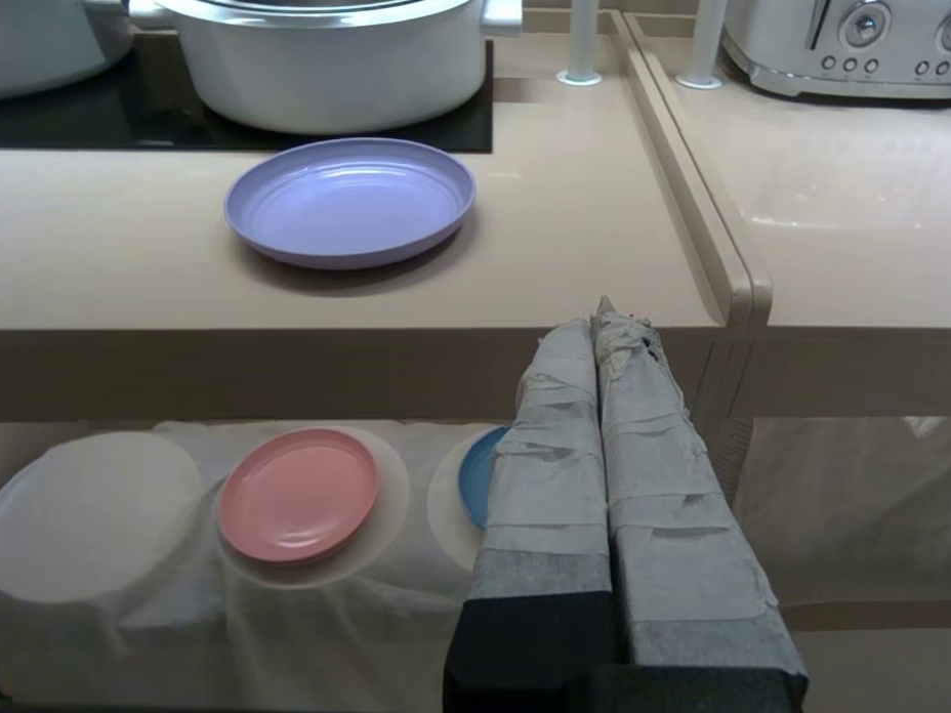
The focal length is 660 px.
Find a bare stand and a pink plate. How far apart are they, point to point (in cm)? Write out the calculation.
Bare stand: at (85, 515), depth ~ 80.7 cm
Pink plate: at (298, 495), depth ~ 82.9 cm
Gap in the image plane ~ 25.7 cm
Depth gap = 82.9 - 80.7 = 2.2 cm
Distance = sqrt(gap in the image plane**2 + depth gap**2) = sqrt(25.7**2 + 2.2**2) = 25.8 cm
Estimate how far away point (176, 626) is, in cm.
75.1
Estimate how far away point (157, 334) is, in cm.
43.8
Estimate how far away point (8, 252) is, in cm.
49.7
